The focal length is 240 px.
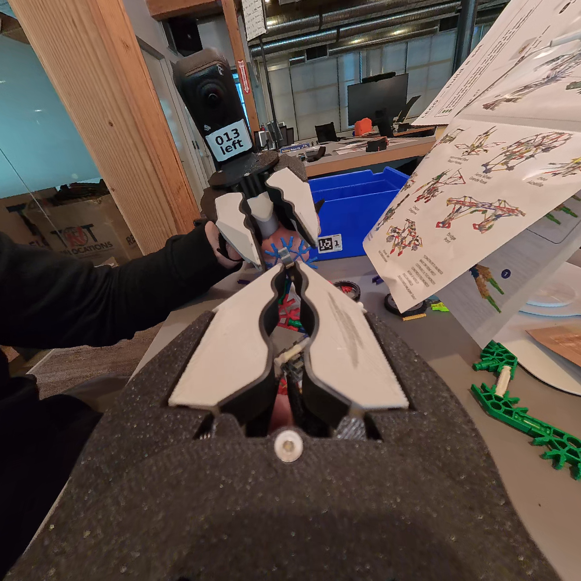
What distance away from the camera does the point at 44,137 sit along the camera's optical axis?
5.868ft

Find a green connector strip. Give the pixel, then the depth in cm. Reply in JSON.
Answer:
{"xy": [518, 418], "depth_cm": 16.4}

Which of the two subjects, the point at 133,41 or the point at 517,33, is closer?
the point at 517,33

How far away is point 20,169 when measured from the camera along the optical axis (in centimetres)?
163.2

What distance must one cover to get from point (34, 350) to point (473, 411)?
2.460m

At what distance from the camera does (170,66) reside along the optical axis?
4123mm

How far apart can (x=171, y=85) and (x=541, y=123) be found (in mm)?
5642

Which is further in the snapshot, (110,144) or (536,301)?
(110,144)

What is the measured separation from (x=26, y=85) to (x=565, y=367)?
9.771 ft

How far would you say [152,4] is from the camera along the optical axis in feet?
12.037

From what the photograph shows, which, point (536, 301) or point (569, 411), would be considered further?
point (536, 301)

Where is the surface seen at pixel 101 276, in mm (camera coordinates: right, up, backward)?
(-274, 20, -354)

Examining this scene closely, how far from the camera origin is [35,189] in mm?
1714

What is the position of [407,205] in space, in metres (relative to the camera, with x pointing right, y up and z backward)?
(0.110, 0.080, -0.229)

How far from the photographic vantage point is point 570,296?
0.803 ft

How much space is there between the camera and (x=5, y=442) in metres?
0.235

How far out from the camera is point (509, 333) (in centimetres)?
22.9

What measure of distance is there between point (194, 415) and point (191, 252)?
1.061 feet
